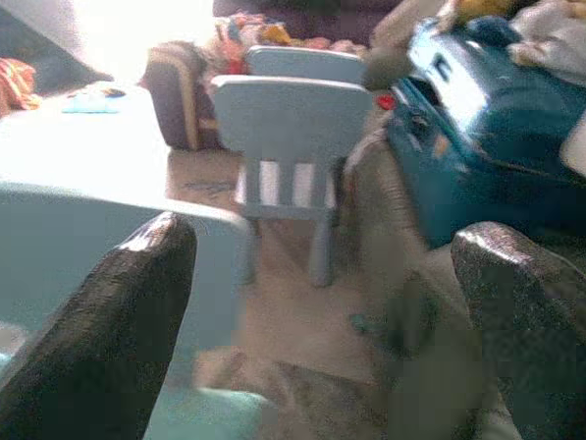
Question: The surface at 333,430: how much farther than the surface at 540,57? Use mm. Roughly is fine. Just the number.
Answer: 252

Question: Compute the depth of the pillow near 206,420 in camera coordinates. Use mm. Roughly is fine. Just the number.
Answer: 450

Question: Checking: how far is the surface at 363,421 from my camera right now? Use mm. Roughly is fine. Just the number.
Answer: 920

Question: Tell me how far into the scene the surface at 198,417 sits, measured from the camera. Use mm. Roughly is fine. Just the number.
Answer: 451

Question: If you stretched a string from the surface at 141,211 straight to the surface at 482,44, how long would it be? Use mm. Roughly is fine. Just the number.
Answer: 718

